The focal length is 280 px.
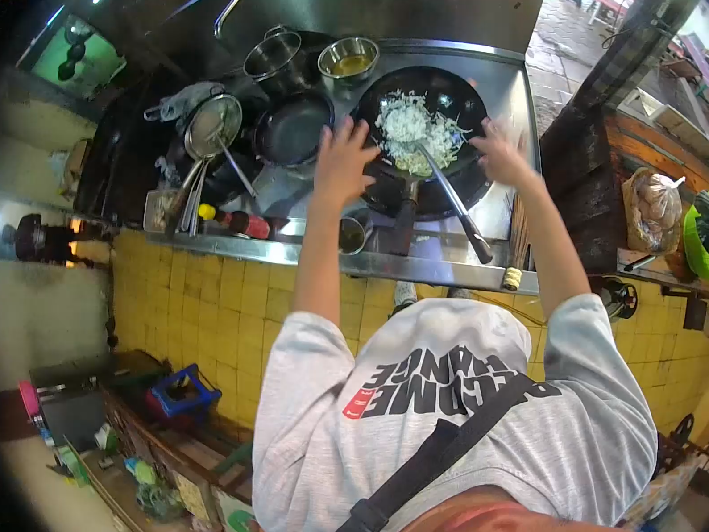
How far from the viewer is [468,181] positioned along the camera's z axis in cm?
62.8

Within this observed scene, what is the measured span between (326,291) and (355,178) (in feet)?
0.564

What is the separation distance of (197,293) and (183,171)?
115.8cm

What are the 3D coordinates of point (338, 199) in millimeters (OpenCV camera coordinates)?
(-23, -94, 381)

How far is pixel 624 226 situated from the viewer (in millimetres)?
452

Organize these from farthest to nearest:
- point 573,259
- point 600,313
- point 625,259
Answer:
point 625,259 → point 573,259 → point 600,313

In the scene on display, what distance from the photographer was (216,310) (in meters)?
1.629

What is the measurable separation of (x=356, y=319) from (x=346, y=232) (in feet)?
2.628

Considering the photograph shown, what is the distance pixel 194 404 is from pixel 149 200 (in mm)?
1243

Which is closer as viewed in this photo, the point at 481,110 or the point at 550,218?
the point at 550,218

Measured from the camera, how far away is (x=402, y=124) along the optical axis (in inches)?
27.03

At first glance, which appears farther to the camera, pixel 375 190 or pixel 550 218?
pixel 375 190

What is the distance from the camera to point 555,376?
0.261 meters

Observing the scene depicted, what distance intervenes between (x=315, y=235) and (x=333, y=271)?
57mm

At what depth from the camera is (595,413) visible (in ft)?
0.479

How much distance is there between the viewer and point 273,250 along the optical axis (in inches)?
33.48

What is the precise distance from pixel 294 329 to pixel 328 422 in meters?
0.143

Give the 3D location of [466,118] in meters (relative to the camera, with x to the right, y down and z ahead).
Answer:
(0.292, -0.397, 0.614)

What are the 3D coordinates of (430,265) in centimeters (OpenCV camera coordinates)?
(19.3, -0.1, 68.6)

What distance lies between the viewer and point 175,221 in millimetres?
773

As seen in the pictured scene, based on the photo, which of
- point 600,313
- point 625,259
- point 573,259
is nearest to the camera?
point 600,313

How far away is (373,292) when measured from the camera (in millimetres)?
1414

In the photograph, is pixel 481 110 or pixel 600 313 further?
pixel 481 110
